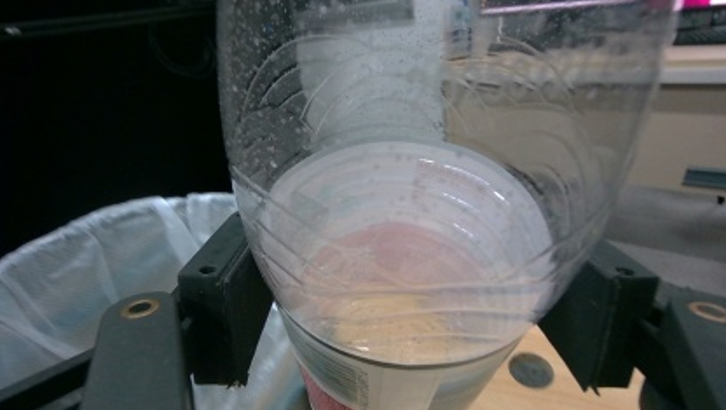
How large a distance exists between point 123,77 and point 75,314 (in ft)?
3.827

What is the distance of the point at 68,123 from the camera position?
43.51 inches

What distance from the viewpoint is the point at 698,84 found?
1.099 meters

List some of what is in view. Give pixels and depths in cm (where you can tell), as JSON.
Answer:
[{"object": "bottle", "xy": [412, 213]}, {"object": "small dark round disc", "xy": [531, 370], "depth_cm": 45.2}]

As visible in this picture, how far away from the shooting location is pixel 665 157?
121.8cm

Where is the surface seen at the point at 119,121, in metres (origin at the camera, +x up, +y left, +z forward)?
(0.274, 0.796, 1.230)

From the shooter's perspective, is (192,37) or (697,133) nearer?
(697,133)

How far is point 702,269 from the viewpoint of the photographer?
4.454 feet

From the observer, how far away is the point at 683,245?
4.861ft

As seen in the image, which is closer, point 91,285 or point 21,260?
point 21,260

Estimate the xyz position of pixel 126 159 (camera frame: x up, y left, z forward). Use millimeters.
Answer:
(153, 798, 1270)

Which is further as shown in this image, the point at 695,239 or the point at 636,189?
the point at 636,189

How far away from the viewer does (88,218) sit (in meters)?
0.324

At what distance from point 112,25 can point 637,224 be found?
6.904 feet

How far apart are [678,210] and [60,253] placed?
2.151m

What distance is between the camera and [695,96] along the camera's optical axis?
111.6cm

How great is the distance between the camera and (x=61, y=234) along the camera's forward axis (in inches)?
12.27

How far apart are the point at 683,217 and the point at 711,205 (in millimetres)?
178
